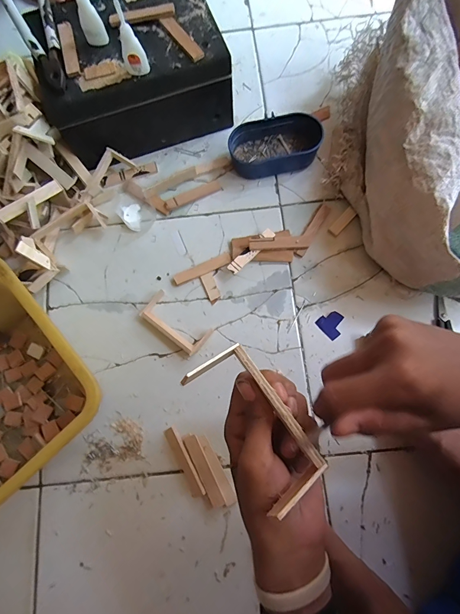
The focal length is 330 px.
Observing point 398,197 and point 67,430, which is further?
point 398,197

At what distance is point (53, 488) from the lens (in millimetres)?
468

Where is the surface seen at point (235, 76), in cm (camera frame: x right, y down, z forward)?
(1.1, -44.1, 63.6)

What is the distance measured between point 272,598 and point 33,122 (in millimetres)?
610

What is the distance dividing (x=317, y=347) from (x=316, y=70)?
52.3 cm

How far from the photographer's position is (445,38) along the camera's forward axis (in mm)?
444

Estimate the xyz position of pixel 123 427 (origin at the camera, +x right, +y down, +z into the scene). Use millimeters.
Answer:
(-156, 176, 485)

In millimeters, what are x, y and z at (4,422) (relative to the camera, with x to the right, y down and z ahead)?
(-326, 166, 480)

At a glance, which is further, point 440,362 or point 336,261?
point 336,261

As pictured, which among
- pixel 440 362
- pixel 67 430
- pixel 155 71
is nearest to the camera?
pixel 440 362

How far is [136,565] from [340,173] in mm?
643

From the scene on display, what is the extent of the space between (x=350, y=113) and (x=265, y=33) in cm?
27.0

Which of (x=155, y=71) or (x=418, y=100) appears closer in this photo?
(x=418, y=100)

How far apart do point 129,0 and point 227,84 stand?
7.69 inches

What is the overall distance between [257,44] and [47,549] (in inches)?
36.21

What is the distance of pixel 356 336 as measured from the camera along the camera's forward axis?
0.511 m

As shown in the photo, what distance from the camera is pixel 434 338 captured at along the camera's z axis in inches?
8.94

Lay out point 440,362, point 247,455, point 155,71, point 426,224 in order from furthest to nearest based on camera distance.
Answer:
point 155,71 > point 426,224 > point 247,455 > point 440,362

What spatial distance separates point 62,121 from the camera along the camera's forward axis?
490 mm

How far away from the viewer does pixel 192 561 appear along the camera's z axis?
0.441 meters

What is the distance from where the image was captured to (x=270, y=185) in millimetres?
575

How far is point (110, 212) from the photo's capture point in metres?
0.559

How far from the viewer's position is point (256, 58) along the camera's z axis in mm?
643
